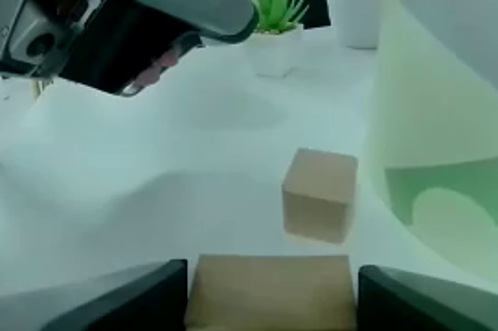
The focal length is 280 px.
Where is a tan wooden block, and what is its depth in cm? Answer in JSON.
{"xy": [322, 181], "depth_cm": 11.6}
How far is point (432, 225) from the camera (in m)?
0.109
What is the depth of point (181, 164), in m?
0.177
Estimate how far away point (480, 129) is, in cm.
7.9
